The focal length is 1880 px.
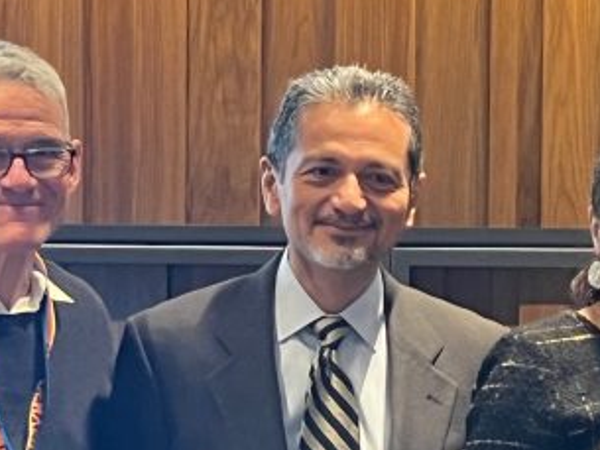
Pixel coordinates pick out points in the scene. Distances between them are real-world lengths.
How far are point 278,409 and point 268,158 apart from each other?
12.1 inches

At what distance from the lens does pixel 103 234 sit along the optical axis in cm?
349

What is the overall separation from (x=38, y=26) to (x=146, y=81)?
223 mm

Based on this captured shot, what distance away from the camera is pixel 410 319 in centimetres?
212

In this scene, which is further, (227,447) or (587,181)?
(587,181)

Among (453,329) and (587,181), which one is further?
(587,181)

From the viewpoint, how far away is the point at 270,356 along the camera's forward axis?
82.1 inches

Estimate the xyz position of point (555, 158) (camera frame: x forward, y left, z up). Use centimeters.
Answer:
(340, -47, 12)

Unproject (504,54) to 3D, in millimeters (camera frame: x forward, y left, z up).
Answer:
(3438, -376, 315)

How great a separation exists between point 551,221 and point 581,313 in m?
1.39

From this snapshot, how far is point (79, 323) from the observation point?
2.11 metres

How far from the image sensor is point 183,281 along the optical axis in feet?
11.6

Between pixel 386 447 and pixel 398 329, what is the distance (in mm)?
141

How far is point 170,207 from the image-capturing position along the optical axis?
3480 millimetres

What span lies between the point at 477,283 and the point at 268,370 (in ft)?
4.81

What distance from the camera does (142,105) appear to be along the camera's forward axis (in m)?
3.49

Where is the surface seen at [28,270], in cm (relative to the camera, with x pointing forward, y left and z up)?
(209, 29, -5)

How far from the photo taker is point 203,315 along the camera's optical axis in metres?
2.15

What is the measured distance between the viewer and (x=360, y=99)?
2082mm

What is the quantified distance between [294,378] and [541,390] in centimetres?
30
